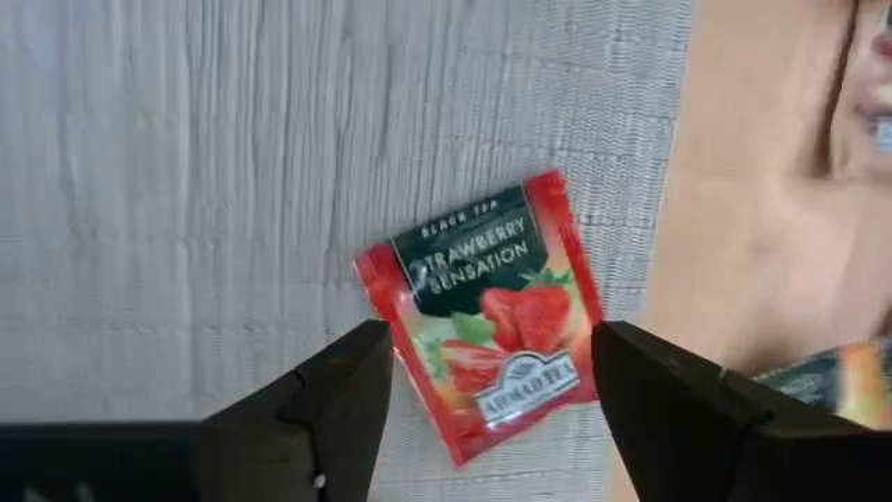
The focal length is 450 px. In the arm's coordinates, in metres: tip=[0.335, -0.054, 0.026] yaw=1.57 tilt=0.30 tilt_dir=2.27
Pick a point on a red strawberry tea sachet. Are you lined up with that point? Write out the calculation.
Red strawberry tea sachet: at (478, 280)
Spot straight below the gripper: (466, 301)
Gap right in the image ≈ 0.003 m
Gap up in the image ≈ 0.006 m
Image right, in the arm's axes = (cos(yaw), sin(yaw)) = (cos(1.57), sin(1.57)) = (0.001, 1.000)
Image up, in the arm's axes = (-sin(yaw), cos(yaw)) = (-1.000, 0.001)
Move = gap right × image right + gap up × image up = 0.003 × (0.001, 1.000) + 0.006 × (-1.000, 0.001) = (-0.006, 0.003) m
Target = tip + move = (0.335, -0.054) + (-0.006, 0.003) = (0.329, -0.051) m
Distance to move = √((-0.006)² + 0.003²) = 0.007 m
Lined up (within 0.02 m)? 0.007 < 0.02, so yes
